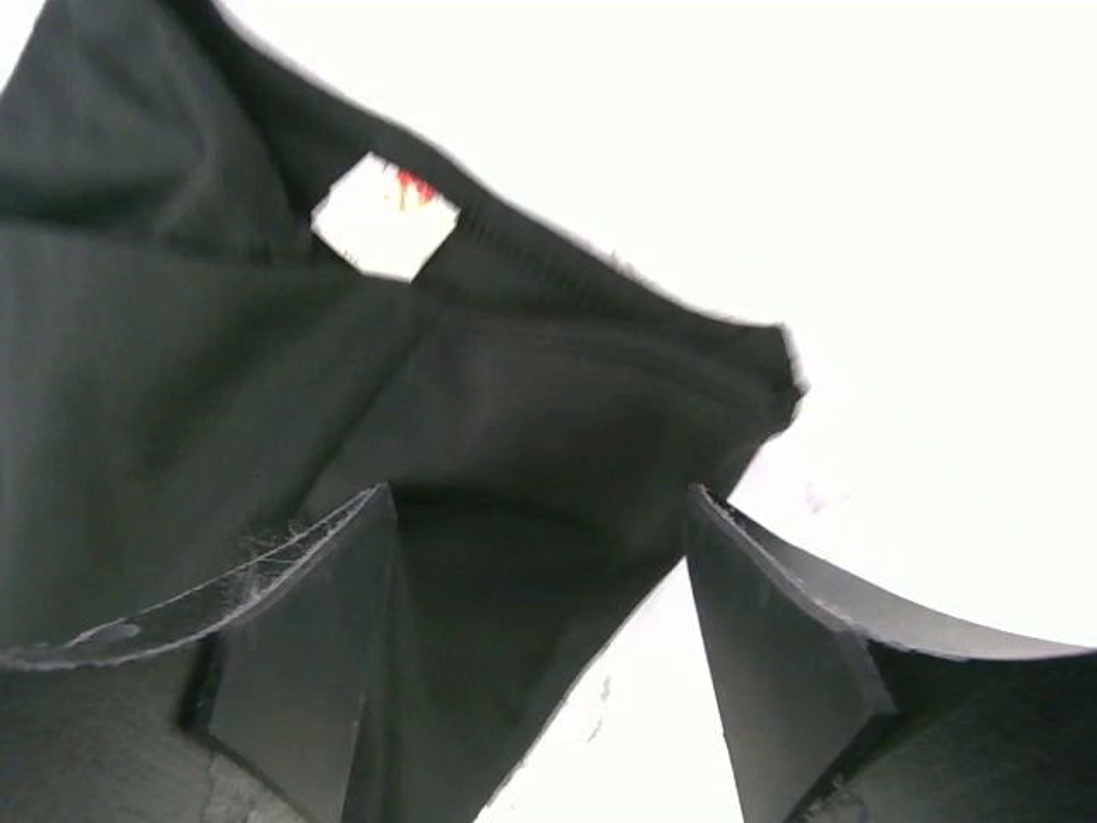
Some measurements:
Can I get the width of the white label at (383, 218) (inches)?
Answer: 1.2 inches
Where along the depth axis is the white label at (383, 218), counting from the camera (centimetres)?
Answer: 17.4 centimetres
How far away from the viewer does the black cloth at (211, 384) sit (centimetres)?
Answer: 17.3 centimetres
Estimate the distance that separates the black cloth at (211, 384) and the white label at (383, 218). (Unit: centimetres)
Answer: 6.2 centimetres
